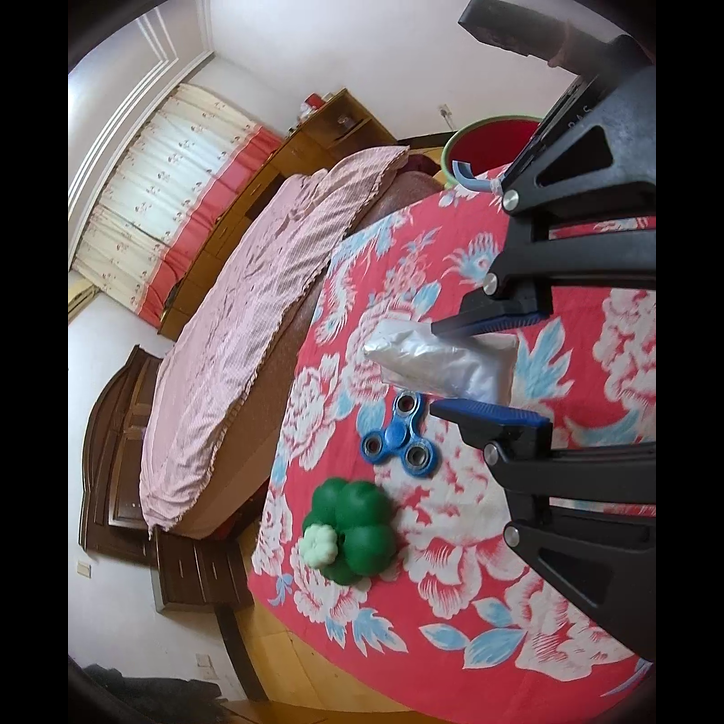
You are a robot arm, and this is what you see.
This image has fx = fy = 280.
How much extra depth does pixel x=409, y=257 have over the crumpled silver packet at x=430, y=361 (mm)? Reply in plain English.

Pixel x=409, y=257 is 187 mm farther back.

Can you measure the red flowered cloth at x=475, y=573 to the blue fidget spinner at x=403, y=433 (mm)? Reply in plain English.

119 mm

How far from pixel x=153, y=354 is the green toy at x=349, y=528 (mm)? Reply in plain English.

Roughly 3149 mm in a straight line.

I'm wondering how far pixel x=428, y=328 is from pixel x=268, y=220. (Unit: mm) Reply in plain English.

Straight line: 1652 mm.

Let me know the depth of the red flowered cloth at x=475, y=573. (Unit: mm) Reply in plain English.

I'd estimate 132 mm.

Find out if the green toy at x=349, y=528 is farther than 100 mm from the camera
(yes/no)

Yes.

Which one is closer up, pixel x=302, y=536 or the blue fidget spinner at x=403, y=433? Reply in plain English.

The blue fidget spinner at x=403, y=433 is closest.

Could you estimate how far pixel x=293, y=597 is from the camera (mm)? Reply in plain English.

213 mm, roughly.

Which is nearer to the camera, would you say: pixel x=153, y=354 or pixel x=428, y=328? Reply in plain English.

It's pixel x=428, y=328.

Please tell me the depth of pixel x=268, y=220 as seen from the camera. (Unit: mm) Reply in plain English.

Maybe 1414 mm.

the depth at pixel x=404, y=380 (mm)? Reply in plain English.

Around 130 mm.

